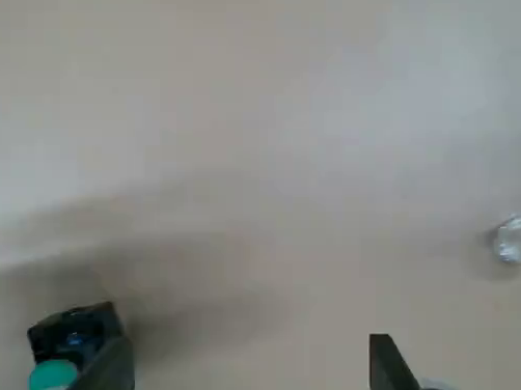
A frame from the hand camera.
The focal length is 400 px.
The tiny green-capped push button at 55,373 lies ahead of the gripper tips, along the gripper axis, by 7 in.
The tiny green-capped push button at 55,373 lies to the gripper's left.
